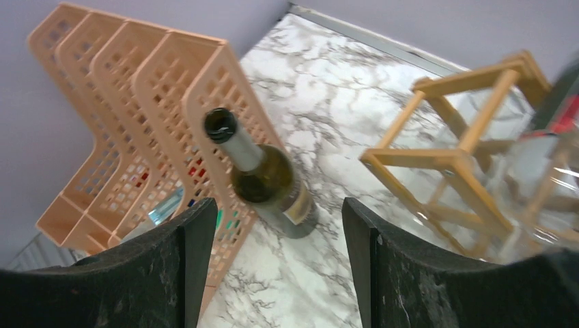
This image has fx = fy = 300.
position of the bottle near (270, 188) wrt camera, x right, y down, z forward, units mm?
(-21, 23, 308)

